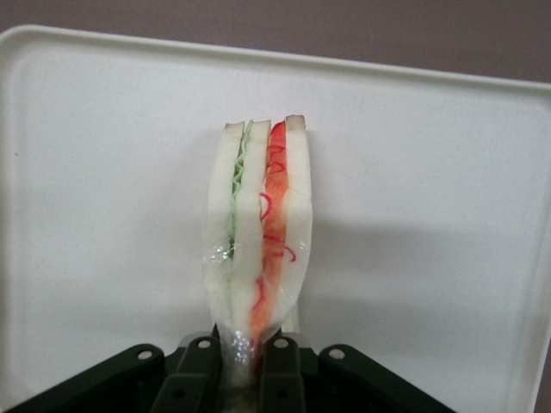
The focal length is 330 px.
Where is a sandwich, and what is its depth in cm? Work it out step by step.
Location: (258, 240)
Edge pixels: (204, 249), (309, 257)
Apparent span = √((309 - 204)² + (257 - 249)²) = 105 px
True span ≈ 4.4 cm
Distance from the camera = focal length × true span / apparent span = 330 × 4.4 / 105 = 13.8 cm
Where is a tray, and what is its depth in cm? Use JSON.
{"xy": [430, 216], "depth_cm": 22.5}
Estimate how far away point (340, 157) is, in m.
0.22
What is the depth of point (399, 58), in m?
0.21
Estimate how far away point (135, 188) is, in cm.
22.1
